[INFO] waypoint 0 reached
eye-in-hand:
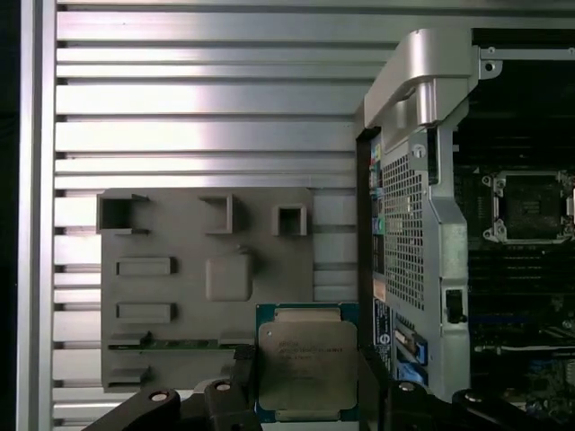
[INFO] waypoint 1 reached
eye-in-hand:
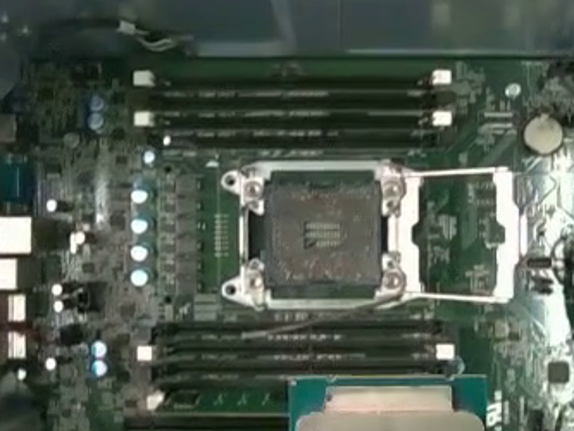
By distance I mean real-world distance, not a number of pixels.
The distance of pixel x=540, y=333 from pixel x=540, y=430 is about 5.0 cm.
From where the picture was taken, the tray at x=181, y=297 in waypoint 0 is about 36.7 cm away.
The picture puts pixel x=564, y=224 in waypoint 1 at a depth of 34.5 cm.
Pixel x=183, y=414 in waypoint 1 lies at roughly 35.3 cm from the camera.
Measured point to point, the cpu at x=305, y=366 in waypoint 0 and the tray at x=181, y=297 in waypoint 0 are 24.6 cm apart.
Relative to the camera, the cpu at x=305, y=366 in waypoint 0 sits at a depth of 15.1 cm.
